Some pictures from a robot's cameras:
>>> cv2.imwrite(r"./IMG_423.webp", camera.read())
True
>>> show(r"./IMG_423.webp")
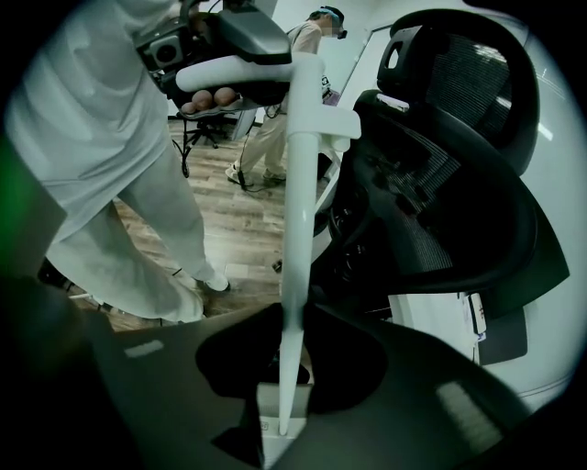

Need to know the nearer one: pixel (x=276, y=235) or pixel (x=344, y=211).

Pixel (x=344, y=211) is closer.

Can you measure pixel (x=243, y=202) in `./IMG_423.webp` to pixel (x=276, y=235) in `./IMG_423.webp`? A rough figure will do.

Somewhere around 19 in.

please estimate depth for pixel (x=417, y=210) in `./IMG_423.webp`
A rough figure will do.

Its depth is about 7 in.

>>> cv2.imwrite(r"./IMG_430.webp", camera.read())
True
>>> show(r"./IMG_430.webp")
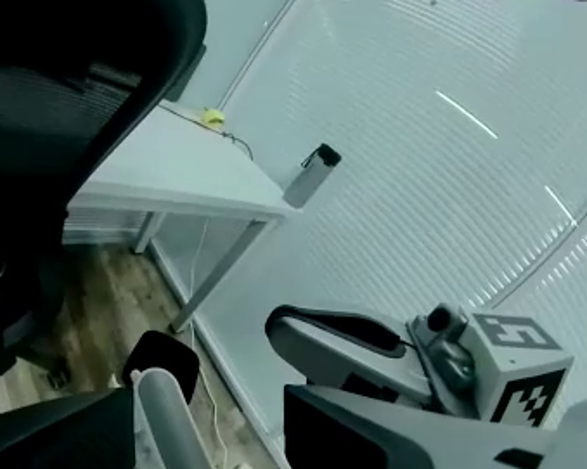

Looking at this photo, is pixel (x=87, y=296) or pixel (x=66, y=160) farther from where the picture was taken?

pixel (x=87, y=296)

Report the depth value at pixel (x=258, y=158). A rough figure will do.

I'd estimate 40 in.

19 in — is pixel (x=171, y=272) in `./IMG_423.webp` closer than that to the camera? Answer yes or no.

no

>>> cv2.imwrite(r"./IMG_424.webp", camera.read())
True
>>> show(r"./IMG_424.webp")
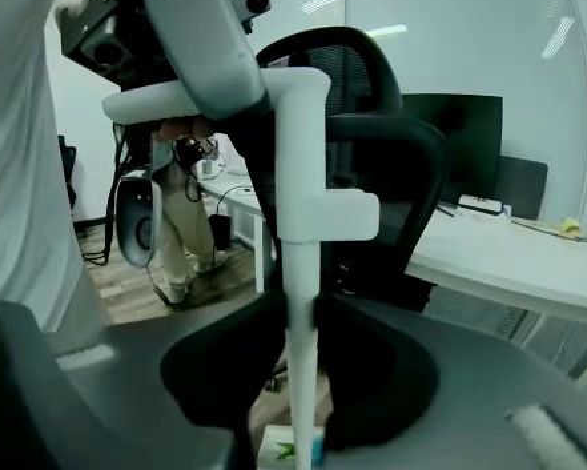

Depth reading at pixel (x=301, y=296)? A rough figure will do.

Approximately 4 in.

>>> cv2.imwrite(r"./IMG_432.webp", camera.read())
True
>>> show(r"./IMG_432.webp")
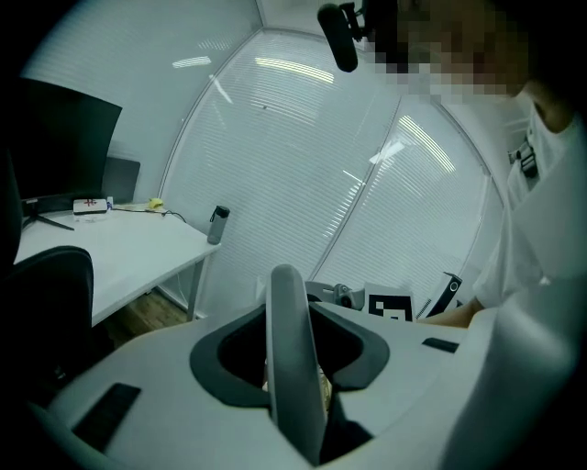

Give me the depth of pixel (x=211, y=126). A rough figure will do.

The camera is 26 in from pixel (x=211, y=126).

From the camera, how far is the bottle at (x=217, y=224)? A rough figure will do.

26 in, roughly.

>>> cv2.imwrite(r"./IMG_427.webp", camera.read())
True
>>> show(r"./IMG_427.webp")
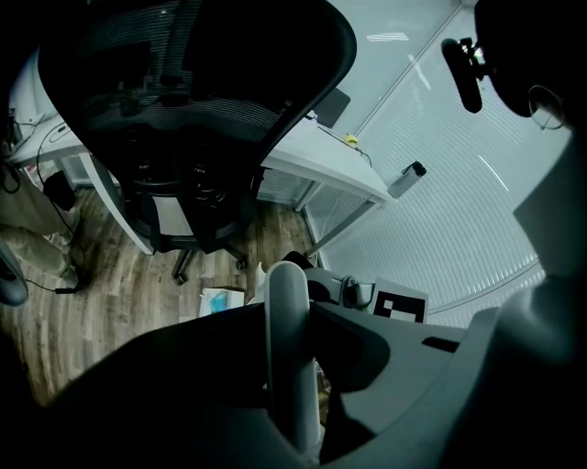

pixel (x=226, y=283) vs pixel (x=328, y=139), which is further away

That would be pixel (x=226, y=283).

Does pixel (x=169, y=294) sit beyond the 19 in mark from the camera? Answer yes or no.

yes

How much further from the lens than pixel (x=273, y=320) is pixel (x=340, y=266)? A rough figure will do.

Pixel (x=340, y=266) is farther by 36 in.

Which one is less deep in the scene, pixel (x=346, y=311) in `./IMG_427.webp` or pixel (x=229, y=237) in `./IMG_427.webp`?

Pixel (x=346, y=311) in `./IMG_427.webp` is closer to the camera.

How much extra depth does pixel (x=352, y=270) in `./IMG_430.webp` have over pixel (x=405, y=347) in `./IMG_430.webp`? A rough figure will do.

Pixel (x=352, y=270) in `./IMG_430.webp` is 27 in farther back.

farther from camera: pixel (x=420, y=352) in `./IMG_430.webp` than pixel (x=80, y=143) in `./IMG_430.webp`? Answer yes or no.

no

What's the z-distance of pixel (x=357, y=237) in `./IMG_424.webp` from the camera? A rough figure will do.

Roughly 4 in.

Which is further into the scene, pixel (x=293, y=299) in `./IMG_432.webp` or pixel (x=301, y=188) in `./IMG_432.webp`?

It's pixel (x=301, y=188) in `./IMG_432.webp`.

